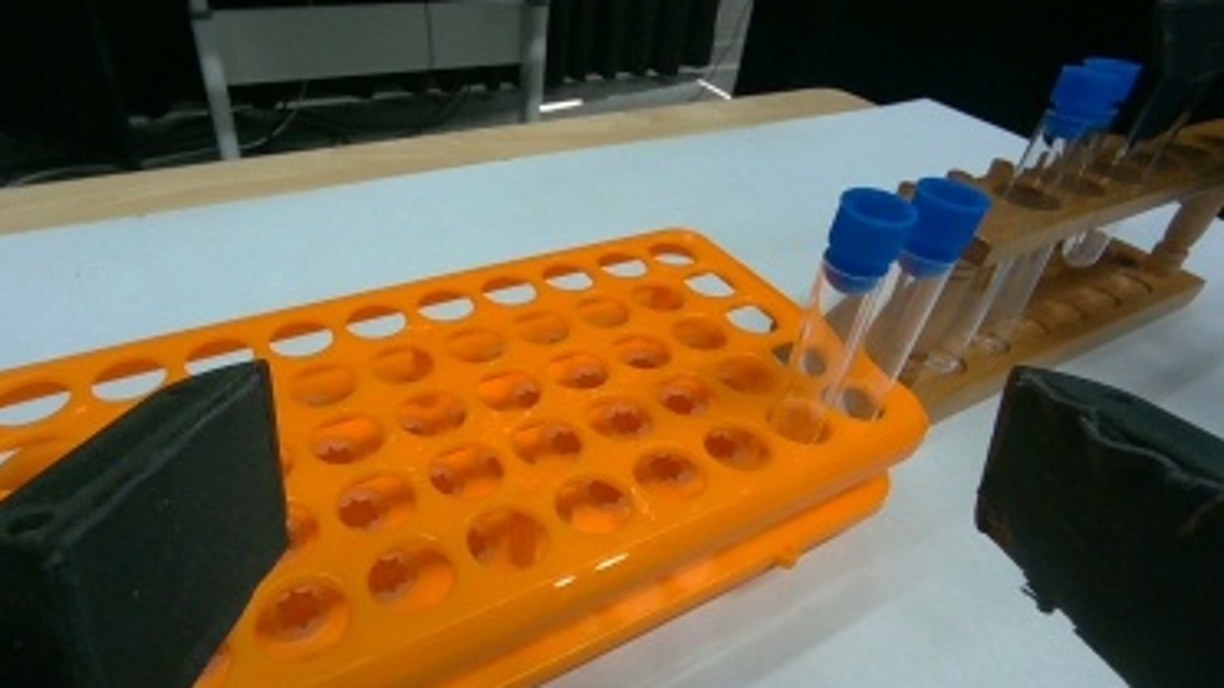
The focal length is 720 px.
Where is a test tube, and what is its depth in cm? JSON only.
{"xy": [873, 218], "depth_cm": 15.8}
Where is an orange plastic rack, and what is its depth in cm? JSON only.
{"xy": [551, 485], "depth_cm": 17.2}
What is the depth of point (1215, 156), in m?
0.30
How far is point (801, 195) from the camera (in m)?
0.43
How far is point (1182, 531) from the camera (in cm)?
6.2
